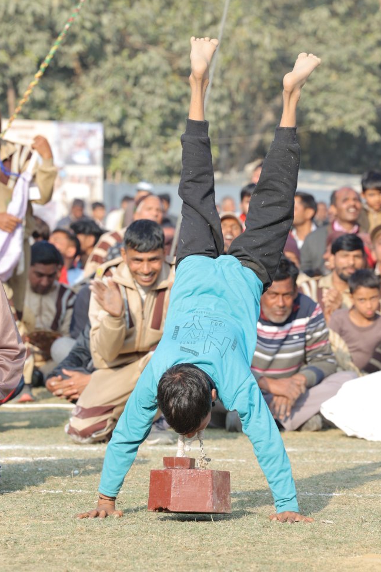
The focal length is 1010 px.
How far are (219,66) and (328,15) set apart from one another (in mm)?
5439

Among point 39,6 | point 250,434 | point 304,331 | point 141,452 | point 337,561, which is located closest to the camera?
point 337,561

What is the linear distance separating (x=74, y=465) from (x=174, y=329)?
1.81 meters

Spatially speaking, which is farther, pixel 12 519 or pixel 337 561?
pixel 12 519

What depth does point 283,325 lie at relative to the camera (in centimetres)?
812

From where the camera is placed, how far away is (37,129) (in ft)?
76.8

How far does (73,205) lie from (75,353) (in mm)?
9228

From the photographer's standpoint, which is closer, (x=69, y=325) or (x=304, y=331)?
(x=304, y=331)

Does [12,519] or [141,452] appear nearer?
[12,519]

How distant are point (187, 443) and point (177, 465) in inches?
4.5

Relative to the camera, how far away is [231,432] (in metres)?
8.29

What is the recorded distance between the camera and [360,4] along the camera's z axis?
117ft

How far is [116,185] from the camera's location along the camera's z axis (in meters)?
26.3

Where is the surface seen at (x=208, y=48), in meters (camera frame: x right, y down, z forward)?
(0.10, -1.36, 5.84)

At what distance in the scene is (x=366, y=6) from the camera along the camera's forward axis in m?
35.6

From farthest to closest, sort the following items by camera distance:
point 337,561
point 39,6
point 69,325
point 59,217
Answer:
point 39,6, point 59,217, point 69,325, point 337,561

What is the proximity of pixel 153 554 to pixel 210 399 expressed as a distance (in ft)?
2.39

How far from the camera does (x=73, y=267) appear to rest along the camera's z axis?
43.1 feet

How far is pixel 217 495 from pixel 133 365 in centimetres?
306

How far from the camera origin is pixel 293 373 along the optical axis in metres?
8.26

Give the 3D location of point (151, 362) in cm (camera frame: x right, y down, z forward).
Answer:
(-17, 34, 452)

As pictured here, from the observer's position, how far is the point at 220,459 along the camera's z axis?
6.51 m

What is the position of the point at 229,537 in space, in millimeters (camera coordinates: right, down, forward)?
(161, 1034, 4152)
